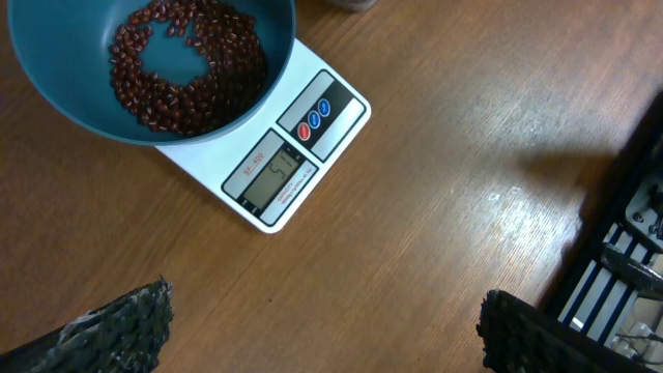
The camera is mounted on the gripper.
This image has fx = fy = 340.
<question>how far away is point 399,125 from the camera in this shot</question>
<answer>13 inches.</answer>
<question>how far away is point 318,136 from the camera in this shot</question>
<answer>12 inches.</answer>
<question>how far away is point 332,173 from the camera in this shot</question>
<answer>12 inches.</answer>
